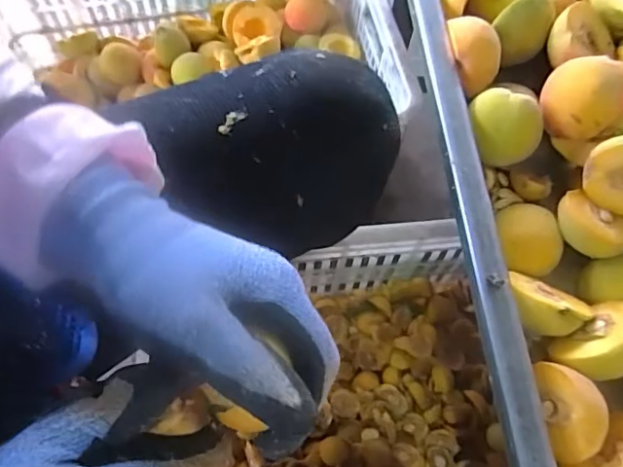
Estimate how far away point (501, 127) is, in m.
0.385
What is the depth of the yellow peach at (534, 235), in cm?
39.0
